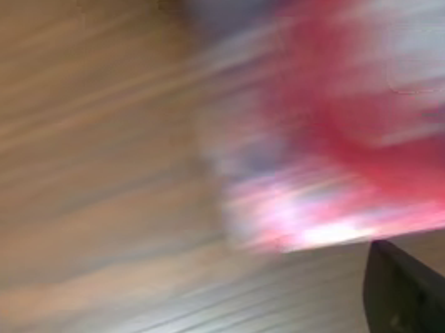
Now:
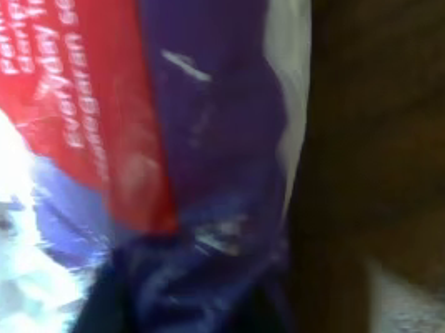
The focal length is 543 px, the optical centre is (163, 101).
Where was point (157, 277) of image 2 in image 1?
on the gripper
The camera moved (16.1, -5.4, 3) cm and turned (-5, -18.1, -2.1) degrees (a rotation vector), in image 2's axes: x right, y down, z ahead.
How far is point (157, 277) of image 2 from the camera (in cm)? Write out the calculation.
Match in image 1: it moves with the camera, so can't triangulate
Estimated depth ≈ 8.0 cm
